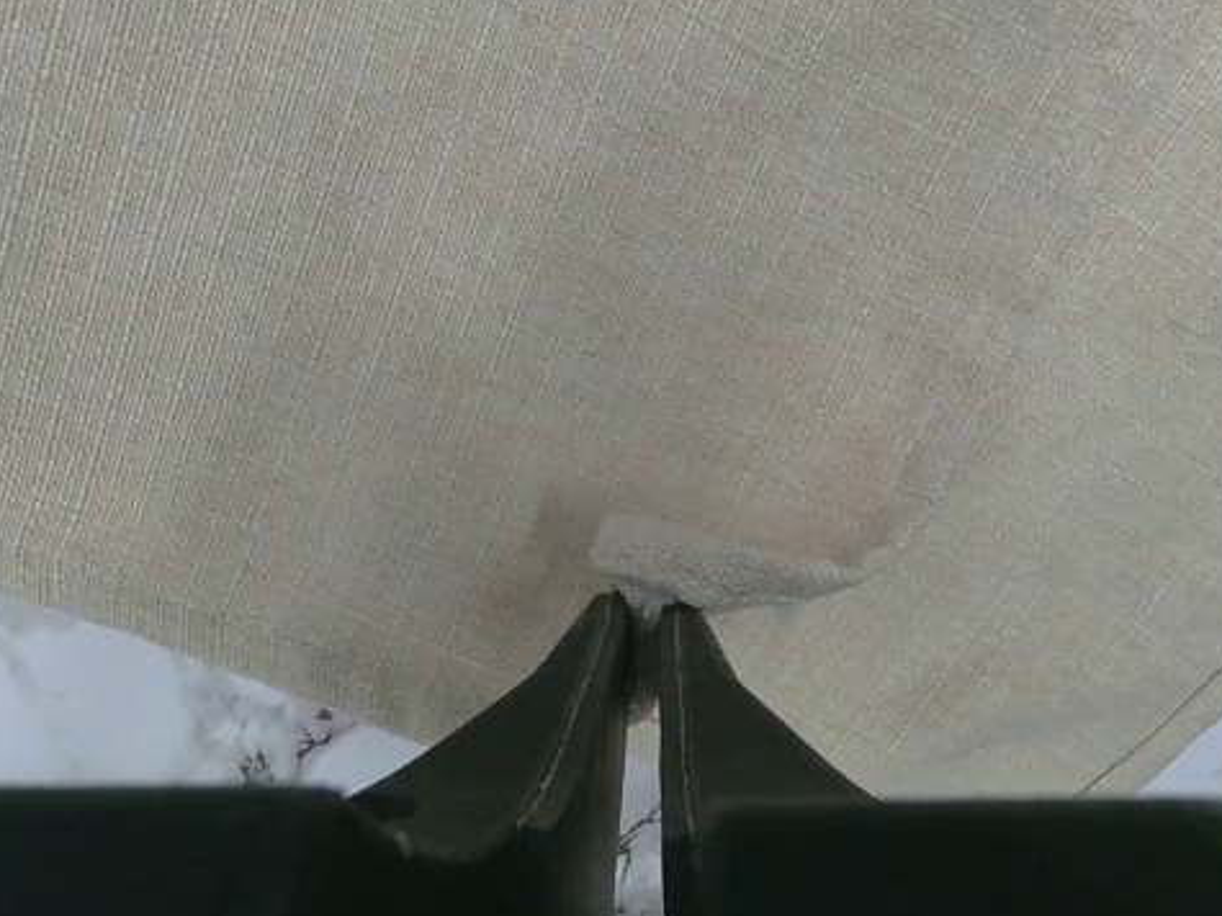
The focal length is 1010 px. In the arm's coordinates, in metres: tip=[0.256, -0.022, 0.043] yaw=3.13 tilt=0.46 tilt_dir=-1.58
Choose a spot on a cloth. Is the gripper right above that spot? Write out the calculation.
Cloth: pixel (999, 235)
Where the gripper would land: (653, 530)
Gap right in the image ≈ 0.054 m
Gap up in the image ≈ 0.051 m
Image right, in the arm's axes = (cos(yaw), sin(yaw)) = (cos(3.13), sin(3.13)) = (-1.000, 0.012)
Image up, in the arm's axes = (-sin(yaw), cos(yaw)) = (-0.012, -1.000)
Move = gap right * image right + gap up * image up = 0.054 * (-1.000, 0.012) + 0.051 * (-0.012, -1.000) = (-0.055, -0.050) m
New position = tip + move = (0.256, -0.022) + (-0.055, -0.050) = (0.201, -0.072) m
Length of the move = sqrt((-0.055)^2 + (-0.050)^2) = 0.074 m
Lined up (within 0.02 m)? 0.074 >= 0.02, so no
